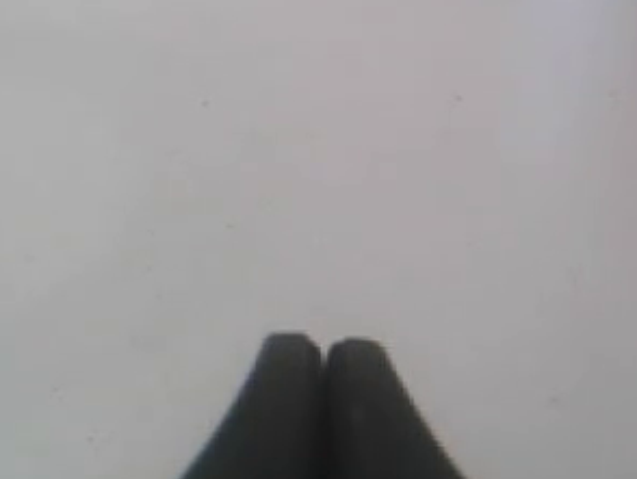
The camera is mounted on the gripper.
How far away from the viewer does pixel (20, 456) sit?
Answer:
11.8 inches
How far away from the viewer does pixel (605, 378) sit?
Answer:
12.4 inches
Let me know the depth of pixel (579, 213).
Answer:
14.4 inches
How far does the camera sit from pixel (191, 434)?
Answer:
11.9 inches
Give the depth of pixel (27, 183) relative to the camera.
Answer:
15.2 inches
